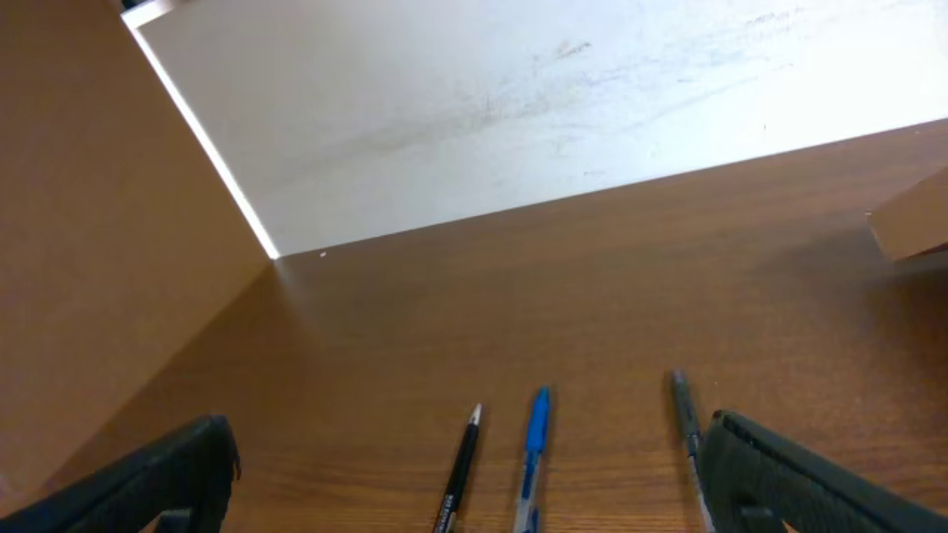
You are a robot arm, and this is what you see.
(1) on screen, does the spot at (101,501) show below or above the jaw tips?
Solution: below
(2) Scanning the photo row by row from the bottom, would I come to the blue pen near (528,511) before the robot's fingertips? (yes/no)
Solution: yes
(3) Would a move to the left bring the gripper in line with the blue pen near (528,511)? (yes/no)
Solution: no
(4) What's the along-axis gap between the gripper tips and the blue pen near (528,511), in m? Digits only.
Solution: 0.106
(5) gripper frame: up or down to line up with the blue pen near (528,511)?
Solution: down
